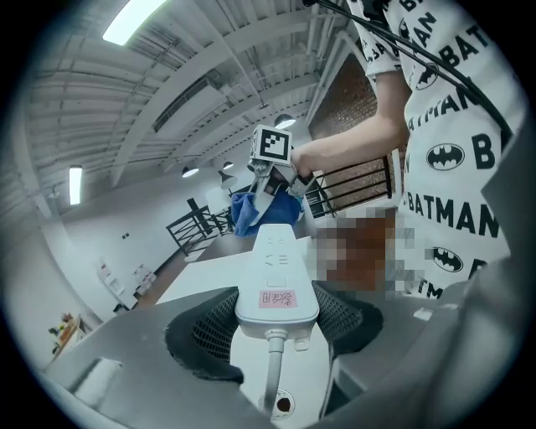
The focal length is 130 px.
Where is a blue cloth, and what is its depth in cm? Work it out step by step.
Location: (286, 208)
Endpoints: (232, 215), (300, 211)
Span in the image = √((300 − 232)² + (215 − 211)²) = 68 px
Actual span ≈ 14.3 cm
Depth = focal length × actual span ÷ span in the image = 130 × 14.3 ÷ 68 = 27.3 cm
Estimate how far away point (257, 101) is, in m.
2.463
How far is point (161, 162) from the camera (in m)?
3.334
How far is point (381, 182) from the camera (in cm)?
139.5
